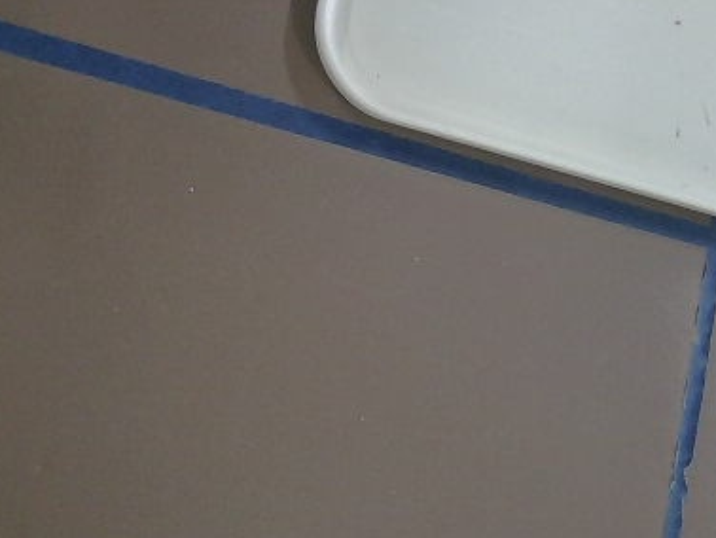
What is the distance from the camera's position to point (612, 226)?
372mm

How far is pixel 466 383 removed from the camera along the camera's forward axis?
0.347 meters

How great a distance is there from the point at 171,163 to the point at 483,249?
0.413 feet

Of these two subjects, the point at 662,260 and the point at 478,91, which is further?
the point at 662,260

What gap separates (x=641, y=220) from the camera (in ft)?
1.235

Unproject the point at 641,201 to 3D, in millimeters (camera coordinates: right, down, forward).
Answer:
(122, -29, 376)

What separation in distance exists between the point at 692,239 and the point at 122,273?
0.799ft

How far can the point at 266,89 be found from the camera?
321 millimetres

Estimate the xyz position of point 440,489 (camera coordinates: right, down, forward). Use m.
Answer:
(0.032, 0.086, 0.343)

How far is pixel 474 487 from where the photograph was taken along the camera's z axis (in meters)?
0.348

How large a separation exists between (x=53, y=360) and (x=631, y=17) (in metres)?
0.271

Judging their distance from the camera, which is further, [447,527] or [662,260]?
[662,260]

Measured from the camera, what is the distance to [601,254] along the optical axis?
0.369 m

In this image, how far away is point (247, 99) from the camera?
1.045 feet

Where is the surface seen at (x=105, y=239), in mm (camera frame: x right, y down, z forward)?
(-86, -10, 302)

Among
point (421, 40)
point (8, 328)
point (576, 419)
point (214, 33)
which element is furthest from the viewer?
point (576, 419)

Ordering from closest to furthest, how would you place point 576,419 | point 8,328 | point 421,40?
1. point 8,328
2. point 421,40
3. point 576,419

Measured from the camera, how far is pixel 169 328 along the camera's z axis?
0.309m

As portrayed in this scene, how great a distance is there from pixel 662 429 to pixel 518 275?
9.8 cm

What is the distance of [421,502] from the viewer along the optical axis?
340 mm

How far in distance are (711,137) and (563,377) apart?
0.129m

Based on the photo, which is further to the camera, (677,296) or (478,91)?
(677,296)

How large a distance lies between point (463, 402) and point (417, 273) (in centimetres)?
5.5
